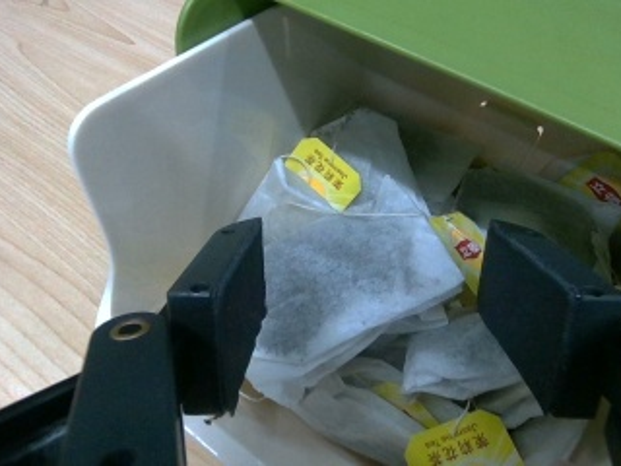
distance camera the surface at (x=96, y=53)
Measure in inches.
12 in.
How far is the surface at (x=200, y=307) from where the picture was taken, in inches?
3 in.
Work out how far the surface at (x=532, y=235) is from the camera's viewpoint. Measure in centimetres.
9 cm.
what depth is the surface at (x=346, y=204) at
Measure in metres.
0.14 m.
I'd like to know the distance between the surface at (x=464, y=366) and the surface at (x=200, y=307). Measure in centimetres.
7 cm.
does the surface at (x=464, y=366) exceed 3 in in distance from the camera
Yes.
